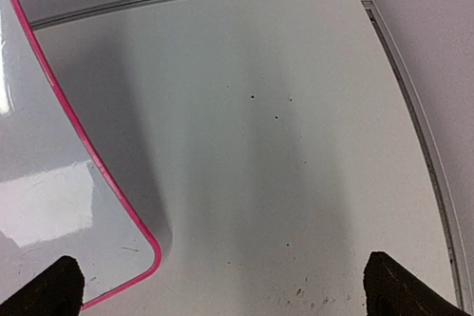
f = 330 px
[request] Do we move right or left to line up with the whiteboard seen at (23, 191)? Tell me briefly.
[reply] My answer: left.
[request] Question for the scene: gripper goes 20 cm ahead in its facing direction — is the whiteboard seen at (23, 191) still beyond it?
[reply] No
